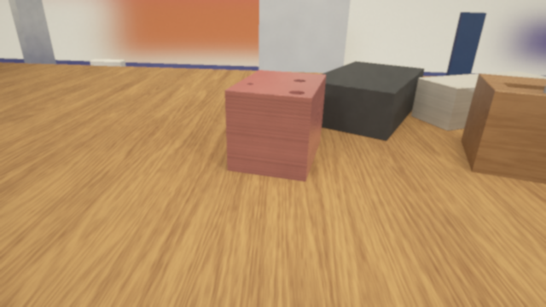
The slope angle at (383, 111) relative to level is 90 deg.
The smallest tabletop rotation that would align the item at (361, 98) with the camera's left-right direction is 59 deg.
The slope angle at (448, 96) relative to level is 90 deg.
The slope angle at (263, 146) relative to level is 90 deg.
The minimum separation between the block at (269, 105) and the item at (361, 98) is 4.3 cm.
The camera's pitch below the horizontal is 24 deg.
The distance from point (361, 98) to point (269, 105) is 15.4 cm.
